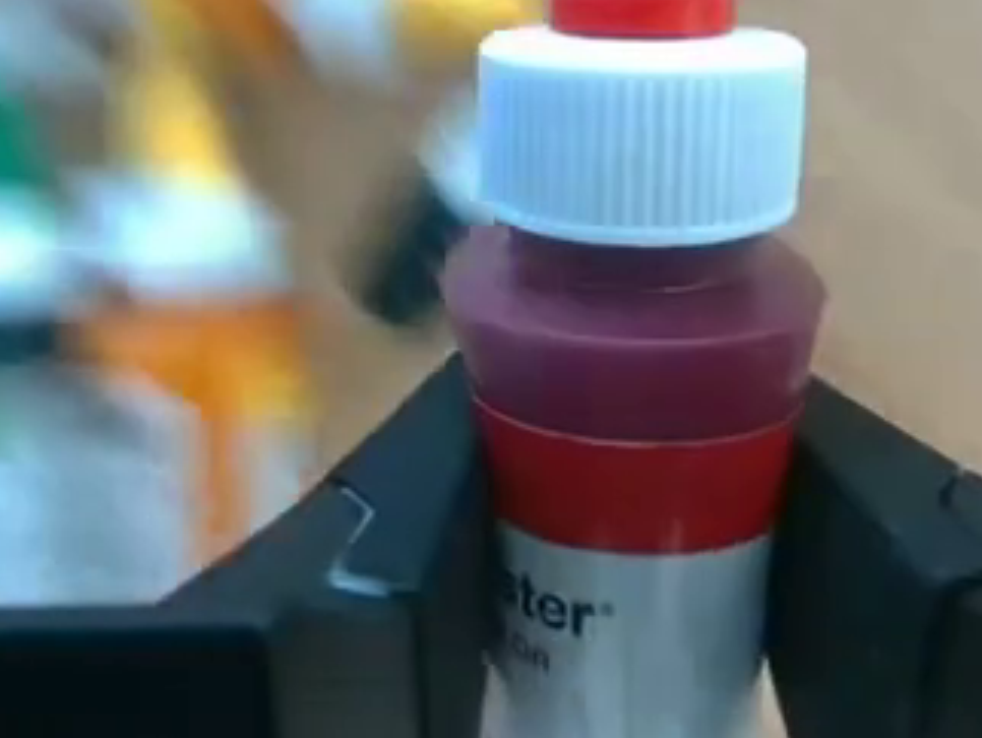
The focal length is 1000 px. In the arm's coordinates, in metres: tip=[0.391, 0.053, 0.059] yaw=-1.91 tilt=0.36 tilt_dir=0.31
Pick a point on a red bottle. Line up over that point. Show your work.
Red bottle: pixel (635, 303)
Spot straight below the gripper: (636, 405)
Offset right in the picture ≈ 0.004 m
Offset up in the picture ≈ 0.016 m
Picture right, in the arm's axes = (cos(yaw), sin(yaw)) = (cos(-1.91), sin(-1.91)) = (-0.333, -0.943)
Picture up, in the arm's axes = (-sin(yaw), cos(yaw)) = (0.943, -0.333)
Move = offset right × picture right + offset up × picture up = 0.004 × (-0.333, -0.943) + 0.016 × (0.943, -0.333) = (0.014, -0.009) m
Target = tip + move = (0.391, 0.053) + (0.014, -0.009) = (0.405, 0.044) m
Distance to move = √(0.014² + (-0.009)²) = 0.017 m
Lined up before moving (within 0.02 m)? 0.017 < 0.02, so yes
